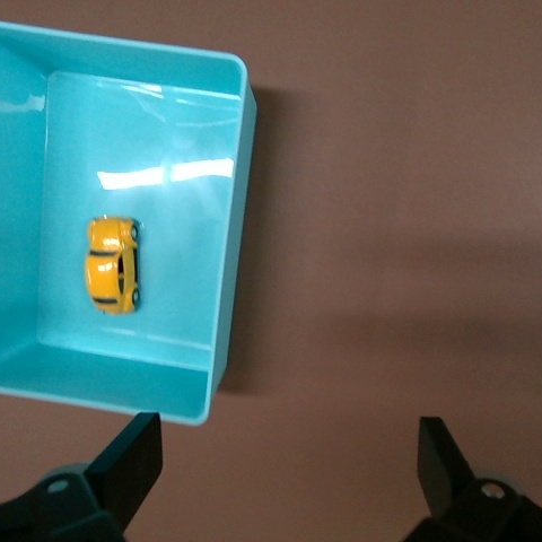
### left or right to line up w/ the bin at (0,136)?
left

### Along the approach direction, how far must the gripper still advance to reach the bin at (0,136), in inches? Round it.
11

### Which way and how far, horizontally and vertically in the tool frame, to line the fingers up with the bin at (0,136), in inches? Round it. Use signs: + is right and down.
-12, -7

